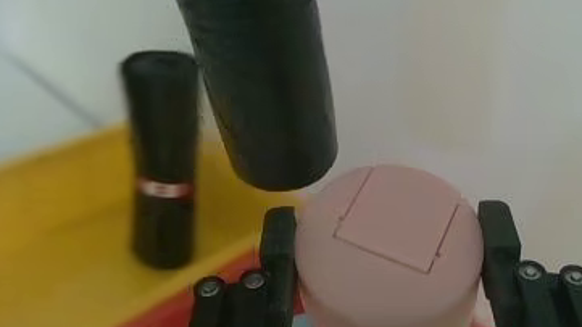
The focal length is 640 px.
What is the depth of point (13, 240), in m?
0.445
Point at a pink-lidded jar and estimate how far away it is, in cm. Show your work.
Location: (387, 235)
Endpoints: (298, 268), (482, 257)
Size in the image = sqrt((482 - 298)^2 + (268 - 257)^2) = 184 px
True size: about 4.6 cm
Depth = focal length * true size / size in the image = 640 * 4.6 / 184 = 16.0 cm
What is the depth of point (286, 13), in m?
0.194
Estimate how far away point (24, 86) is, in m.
0.636
